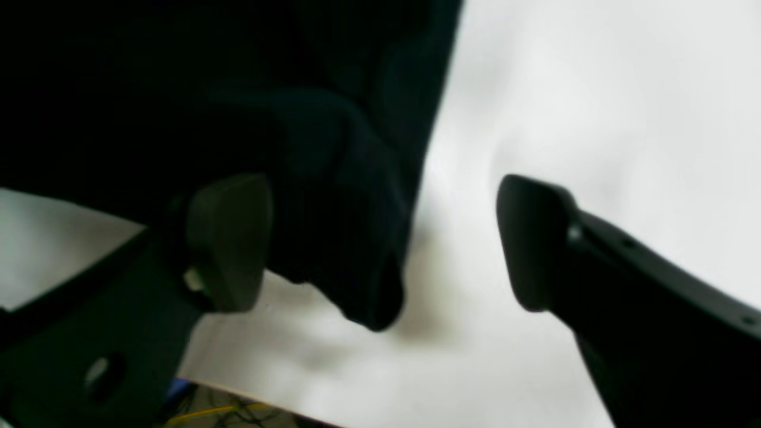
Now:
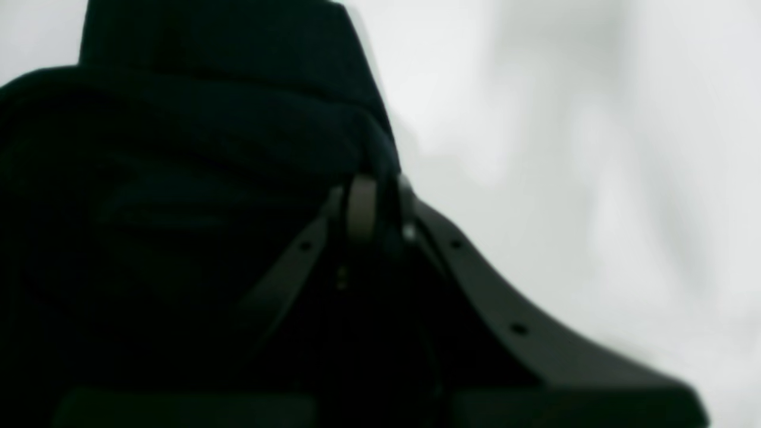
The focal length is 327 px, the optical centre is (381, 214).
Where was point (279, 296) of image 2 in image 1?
on the gripper
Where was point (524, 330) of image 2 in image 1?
on the gripper
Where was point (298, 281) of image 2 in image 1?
on the gripper
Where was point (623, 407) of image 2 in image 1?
on the gripper
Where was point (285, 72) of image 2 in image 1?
out of view
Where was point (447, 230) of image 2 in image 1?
on the gripper
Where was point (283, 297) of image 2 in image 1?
on the gripper
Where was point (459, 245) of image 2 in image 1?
on the gripper
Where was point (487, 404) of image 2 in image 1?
on the gripper
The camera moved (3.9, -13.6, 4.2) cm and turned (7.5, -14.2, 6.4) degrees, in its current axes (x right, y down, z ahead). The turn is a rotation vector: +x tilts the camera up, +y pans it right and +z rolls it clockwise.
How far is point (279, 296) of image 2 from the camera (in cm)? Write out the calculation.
In image 1: it moves with the camera, so can't triangulate
Depth ~ 6.6 cm
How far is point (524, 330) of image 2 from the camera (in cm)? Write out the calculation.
In image 1: it moves with the camera, so can't triangulate
Depth ~ 5.9 cm
